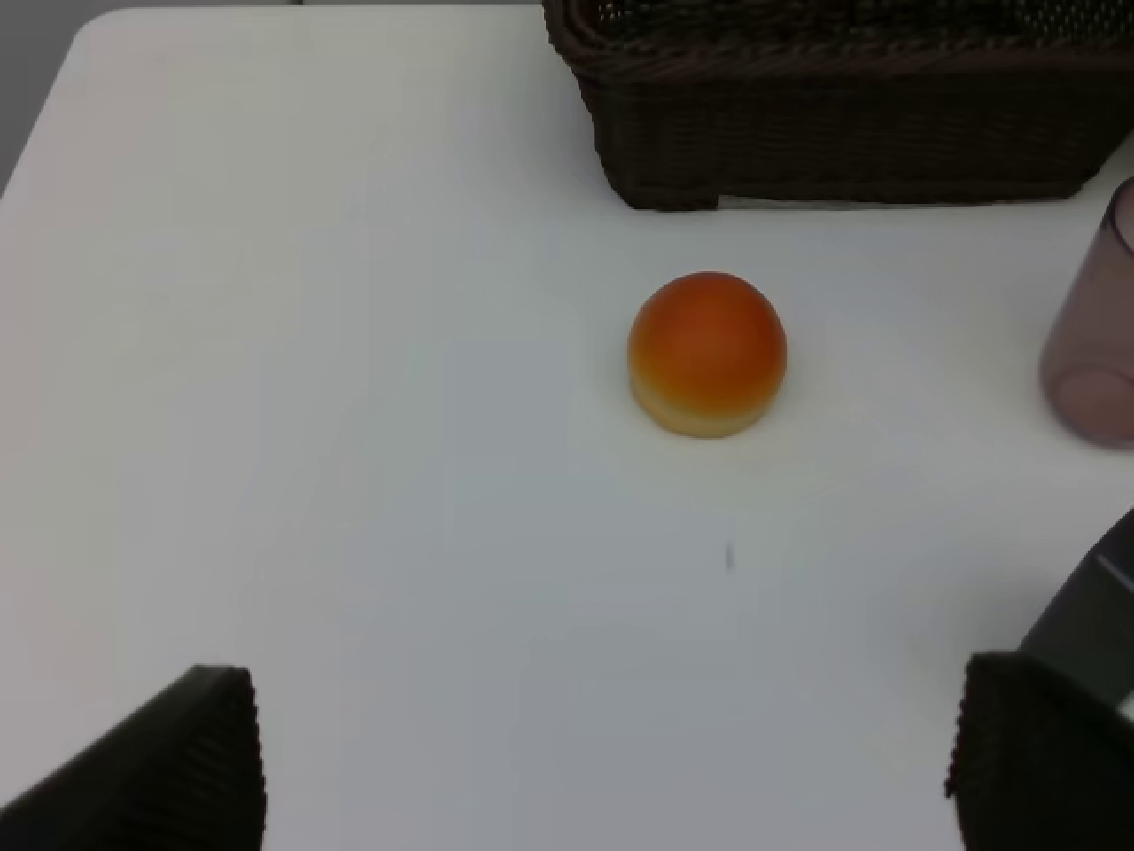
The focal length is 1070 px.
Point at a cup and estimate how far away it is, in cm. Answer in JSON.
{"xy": [1090, 339], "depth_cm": 41.2}
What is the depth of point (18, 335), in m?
0.478
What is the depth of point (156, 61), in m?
0.589
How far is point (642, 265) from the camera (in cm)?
50.9
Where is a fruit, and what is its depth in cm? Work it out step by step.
Pixel: (707, 351)
Endpoints: (706, 273), (706, 437)
Size in the image = 437 − 273 = 164 px
Physical size ≈ 6.7 cm
Depth = focal length × physical size / size in the image = 1070 × 6.7 / 164 = 43.7 cm
